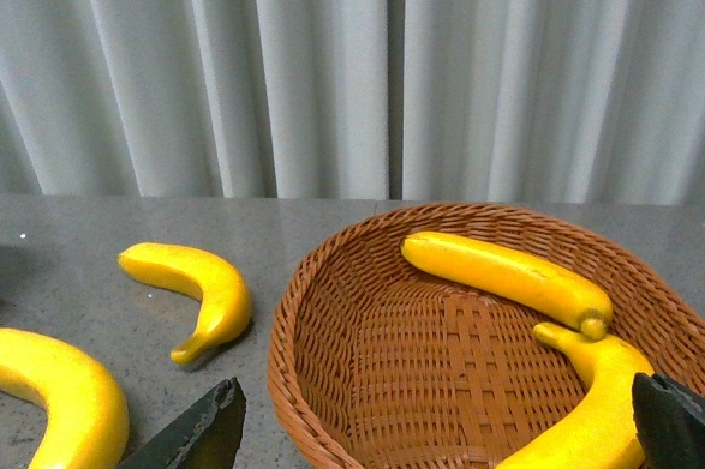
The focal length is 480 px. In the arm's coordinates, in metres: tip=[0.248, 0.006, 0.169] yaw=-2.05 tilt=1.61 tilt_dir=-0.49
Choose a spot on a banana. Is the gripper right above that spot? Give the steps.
Banana: at (43, 371)
Where the gripper would land: below the image
Error right in the image ≈ -0.221 m
Error up in the image ≈ 0.156 m
Image right, in the arm's axes = (cos(yaw), sin(yaw)) = (cos(-2.05), sin(-2.05)) = (-0.461, -0.887)
Image up, in the arm's axes = (-sin(yaw), cos(yaw)) = (0.887, -0.461)
Move = error right × image right + error up × image up = -0.221 × (-0.461, -0.887) + 0.156 × (0.887, -0.461) = (0.240, 0.124) m
Target = tip + move = (0.248, 0.006) + (0.240, 0.124) = (0.488, 0.130) m
Distance to move = √(0.240² + 0.124²) = 0.270 m
Lined up (within 0.02 m)? 0.270 ≥ 0.02, so no
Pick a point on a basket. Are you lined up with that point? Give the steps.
Basket: at (412, 379)
Where the gripper would land: below the image
Error right in the image ≈ 0.008 m
Error up in the image ≈ 0.179 m
Image right, in the arm's axes = (cos(yaw), sin(yaw)) = (cos(-2.05), sin(-2.05)) = (-0.461, -0.887)
Image up, in the arm's axes = (-sin(yaw), cos(yaw)) = (0.887, -0.461)
Move = error right × image right + error up × image up = 0.008 × (-0.461, -0.887) + 0.179 × (0.887, -0.461) = (0.155, -0.090) m
Target = tip + move = (0.248, 0.006) + (0.155, -0.090) = (0.403, -0.084) m
Distance to move = √(0.155² + (-0.090)²) = 0.179 m
Lined up (within 0.02 m)? 0.179 ≥ 0.02, so no
